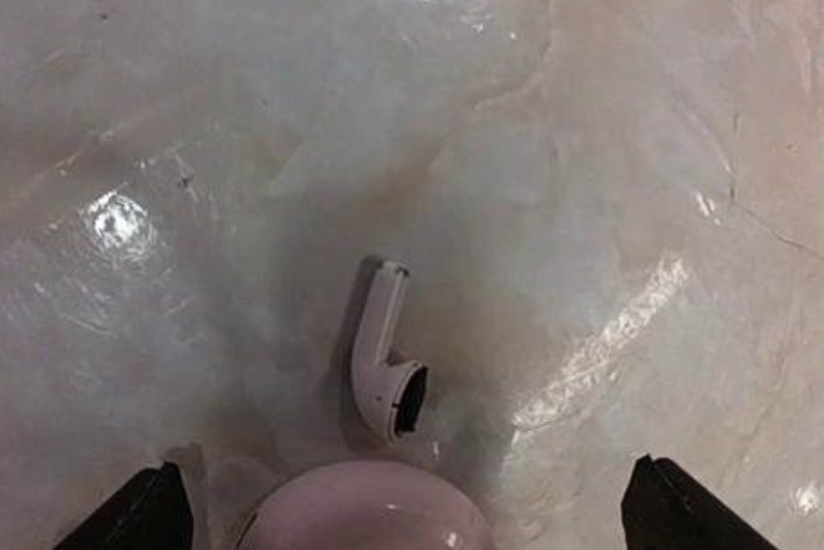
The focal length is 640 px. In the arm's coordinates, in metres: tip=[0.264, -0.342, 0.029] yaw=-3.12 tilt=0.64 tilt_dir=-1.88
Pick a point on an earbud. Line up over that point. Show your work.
Earbud: pixel (389, 388)
Spot straight below the gripper: (391, 483)
Offset right in the picture ≈ -0.001 m
Offset up in the picture ≈ 0.018 m
Picture right, in the arm's axes = (cos(yaw), sin(yaw)) = (cos(-3.12), sin(-3.12)) = (-1.000, -0.022)
Picture up, in the arm's axes = (-sin(yaw), cos(yaw)) = (0.022, -1.000)
Move = offset right × picture right + offset up × picture up = -0.001 × (-1.000, -0.022) + 0.018 × (0.022, -1.000) = (0.001, -0.018) m
New position = tip + move = (0.264, -0.342) + (0.001, -0.018) = (0.265, -0.360) m
Length of the move = √(0.001² + (-0.018)²) = 0.018 m
Lined up to begin with (within 0.02 m)? 0.018 < 0.02, so yes
